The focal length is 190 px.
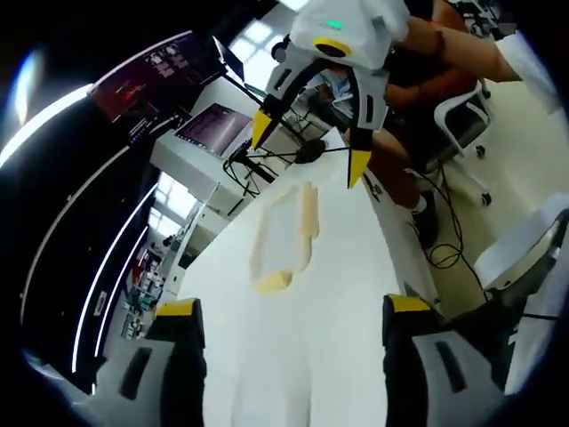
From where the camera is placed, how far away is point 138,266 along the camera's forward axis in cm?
397.9

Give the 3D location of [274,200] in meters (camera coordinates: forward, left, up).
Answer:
(0.475, 0.039, 0.031)

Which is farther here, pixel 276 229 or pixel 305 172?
pixel 305 172

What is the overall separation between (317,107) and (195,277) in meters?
1.77

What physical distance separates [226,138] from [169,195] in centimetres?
501.4

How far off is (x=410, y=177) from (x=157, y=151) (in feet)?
15.25

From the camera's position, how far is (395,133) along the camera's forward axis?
18.83 inches

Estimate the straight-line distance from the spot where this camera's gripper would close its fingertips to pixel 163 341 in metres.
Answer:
0.09

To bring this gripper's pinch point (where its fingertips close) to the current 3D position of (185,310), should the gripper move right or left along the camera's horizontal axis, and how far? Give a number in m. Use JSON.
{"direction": "left", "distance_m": 0.056}

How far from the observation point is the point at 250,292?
322mm

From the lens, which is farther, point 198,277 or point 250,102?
point 250,102

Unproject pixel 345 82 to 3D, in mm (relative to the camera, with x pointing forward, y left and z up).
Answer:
(1043, -393, 917)

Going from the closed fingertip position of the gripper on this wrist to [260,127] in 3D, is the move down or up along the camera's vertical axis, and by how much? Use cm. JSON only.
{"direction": "up", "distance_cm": 14.4}

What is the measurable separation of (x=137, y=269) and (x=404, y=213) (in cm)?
612.2

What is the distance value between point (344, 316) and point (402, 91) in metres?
0.60

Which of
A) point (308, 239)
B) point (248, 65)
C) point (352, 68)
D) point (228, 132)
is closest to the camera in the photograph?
point (352, 68)

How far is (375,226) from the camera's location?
0.19m

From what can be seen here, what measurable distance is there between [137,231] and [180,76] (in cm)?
605.2

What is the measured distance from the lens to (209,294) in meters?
0.49

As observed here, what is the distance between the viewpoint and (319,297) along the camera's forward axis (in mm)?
198

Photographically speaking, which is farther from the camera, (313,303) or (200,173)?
(200,173)

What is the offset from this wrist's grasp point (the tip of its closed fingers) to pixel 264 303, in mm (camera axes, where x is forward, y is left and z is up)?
(145, 37, -93)

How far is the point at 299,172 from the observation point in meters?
0.45

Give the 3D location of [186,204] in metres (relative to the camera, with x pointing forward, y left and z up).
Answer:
(4.714, 2.908, 0.243)

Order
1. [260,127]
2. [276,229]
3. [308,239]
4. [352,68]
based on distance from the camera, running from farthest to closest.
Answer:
[276,229]
[308,239]
[260,127]
[352,68]

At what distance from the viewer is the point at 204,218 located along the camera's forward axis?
9.440 ft

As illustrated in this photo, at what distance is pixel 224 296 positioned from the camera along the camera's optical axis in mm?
396
